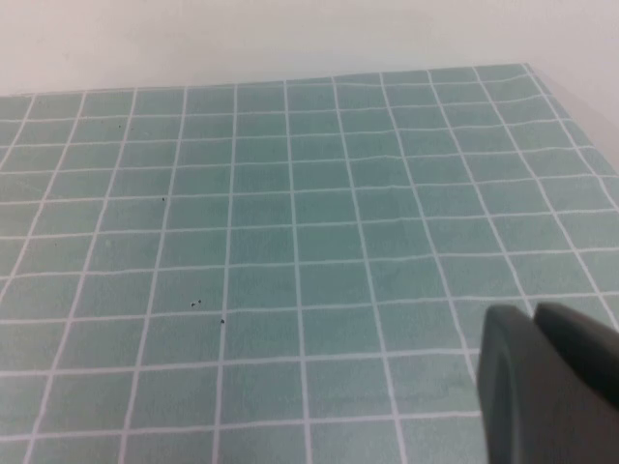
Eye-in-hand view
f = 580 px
For this image, determine the depth of the surface at 488,384. (Unit: inches) Digits only.
Answer: 4.5
Based on this photo, what's the distance between the surface at 558,359 and the surface at 617,354? (Unit: inches) Digits only.
Answer: 0.4
Compute the norm of the vector from the surface at 500,314 to the surface at 558,333. (Unit: inches) Digits only.
Answer: 0.5
Between the surface at 617,354 and the surface at 469,351, what's closest to the camera?
Answer: surface at 617,354
Out of the surface at 559,450 and the surface at 500,314, which is closer in?
Answer: surface at 559,450
How far do you reckon the surface at 488,384 is from the surface at 559,450? (Unit: inches) Digits only.
Answer: 1.9
